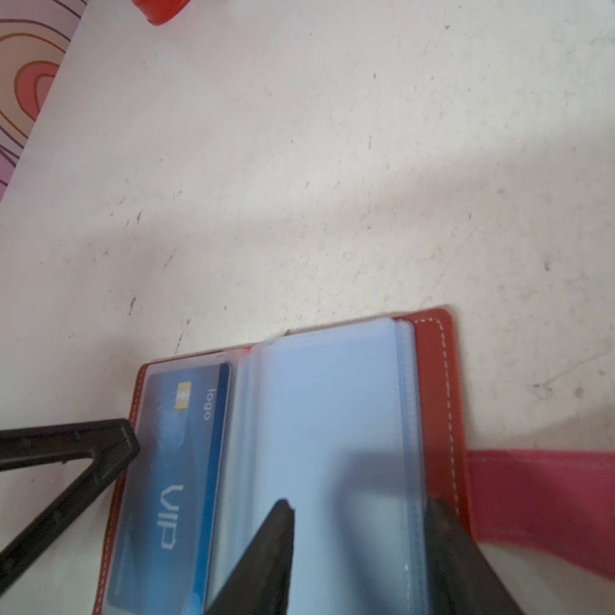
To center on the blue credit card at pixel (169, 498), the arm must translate left.
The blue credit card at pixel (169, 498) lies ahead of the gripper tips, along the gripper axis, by 34 mm.
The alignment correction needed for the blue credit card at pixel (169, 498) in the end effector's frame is 71 mm to the left and 36 mm down.
